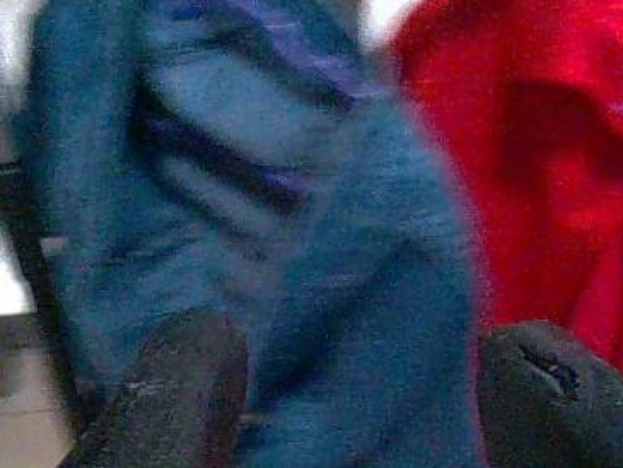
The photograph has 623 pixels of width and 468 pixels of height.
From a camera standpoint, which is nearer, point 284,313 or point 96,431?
point 96,431

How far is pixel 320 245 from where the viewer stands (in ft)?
0.943

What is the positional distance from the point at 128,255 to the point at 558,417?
1.082 ft

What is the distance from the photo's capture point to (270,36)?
0.309 m

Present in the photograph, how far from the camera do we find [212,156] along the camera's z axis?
1.148 feet

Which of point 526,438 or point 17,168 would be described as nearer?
point 526,438

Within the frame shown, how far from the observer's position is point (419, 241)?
0.932 ft

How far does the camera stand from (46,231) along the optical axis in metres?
0.365

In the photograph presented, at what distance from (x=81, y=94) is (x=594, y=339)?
32.2 cm

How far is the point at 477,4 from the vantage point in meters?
0.398

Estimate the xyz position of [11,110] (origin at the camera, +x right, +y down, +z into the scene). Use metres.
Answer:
(-0.147, -0.060, 0.343)

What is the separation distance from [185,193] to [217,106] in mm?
67

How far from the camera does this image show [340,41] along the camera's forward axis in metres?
0.293

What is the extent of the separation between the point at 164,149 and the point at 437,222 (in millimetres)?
159

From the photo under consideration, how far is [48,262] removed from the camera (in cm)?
37.0

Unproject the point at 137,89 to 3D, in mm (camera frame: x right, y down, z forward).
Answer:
(-86, -71, 348)

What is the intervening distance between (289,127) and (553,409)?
0.815ft

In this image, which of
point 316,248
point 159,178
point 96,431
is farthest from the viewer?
point 159,178

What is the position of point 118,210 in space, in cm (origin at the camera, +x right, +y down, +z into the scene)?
(-10.3, -1.2, 37.0)

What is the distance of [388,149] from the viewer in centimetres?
27.1

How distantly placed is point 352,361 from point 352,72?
0.135 meters

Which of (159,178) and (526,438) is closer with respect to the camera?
(526,438)

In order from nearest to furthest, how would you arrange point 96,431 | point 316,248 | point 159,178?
point 96,431, point 316,248, point 159,178
